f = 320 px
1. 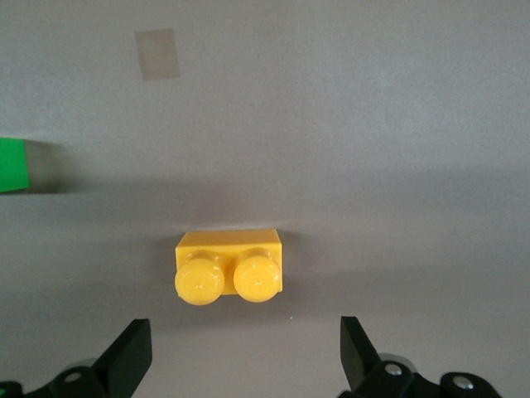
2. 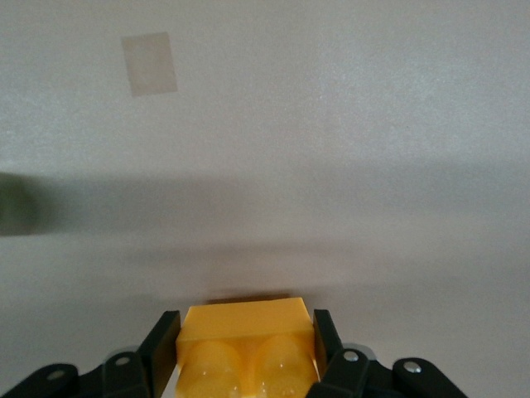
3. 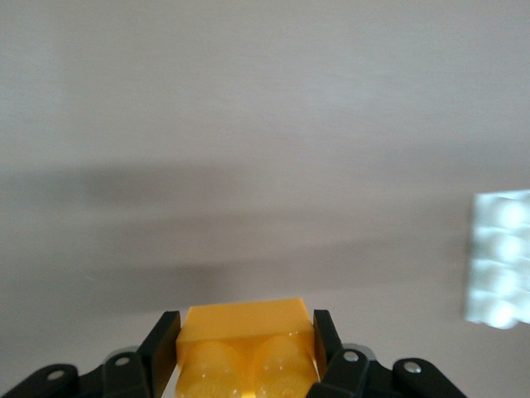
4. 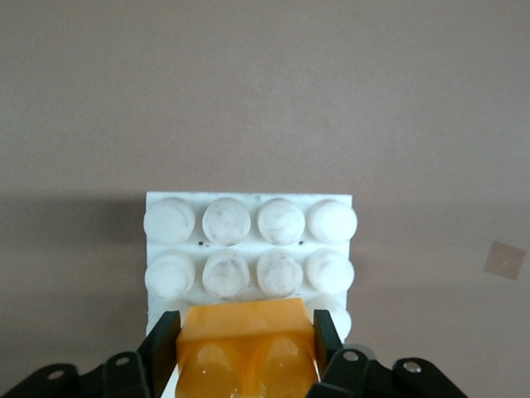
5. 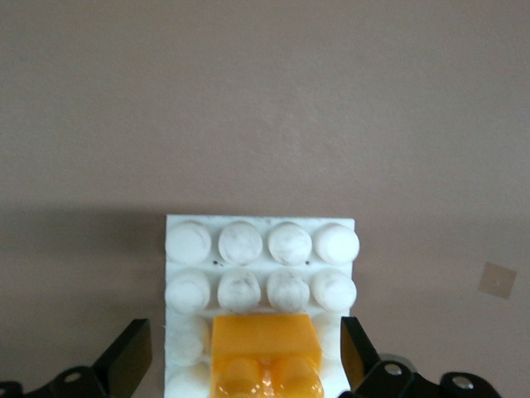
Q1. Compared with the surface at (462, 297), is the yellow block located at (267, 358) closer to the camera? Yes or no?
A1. yes

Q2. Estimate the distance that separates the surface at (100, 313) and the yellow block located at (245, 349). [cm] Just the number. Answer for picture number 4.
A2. 11.1

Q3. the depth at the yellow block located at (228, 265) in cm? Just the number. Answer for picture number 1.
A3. 18.9

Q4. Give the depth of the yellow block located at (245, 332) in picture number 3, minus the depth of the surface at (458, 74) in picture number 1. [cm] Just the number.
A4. -7.2

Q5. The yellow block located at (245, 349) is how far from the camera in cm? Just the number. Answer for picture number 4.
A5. 14.3

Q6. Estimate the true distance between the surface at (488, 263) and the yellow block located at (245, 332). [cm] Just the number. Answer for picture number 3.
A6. 25.5

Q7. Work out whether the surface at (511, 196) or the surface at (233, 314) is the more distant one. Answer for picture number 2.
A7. surface at (511, 196)

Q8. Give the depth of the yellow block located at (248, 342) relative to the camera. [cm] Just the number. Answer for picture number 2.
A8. 14.3

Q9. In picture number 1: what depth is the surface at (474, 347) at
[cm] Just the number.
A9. 25.5

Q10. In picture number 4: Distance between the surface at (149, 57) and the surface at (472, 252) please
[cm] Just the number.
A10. 25.2

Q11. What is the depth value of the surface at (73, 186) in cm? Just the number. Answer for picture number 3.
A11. 24.0

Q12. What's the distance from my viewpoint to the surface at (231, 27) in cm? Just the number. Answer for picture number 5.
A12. 21.0

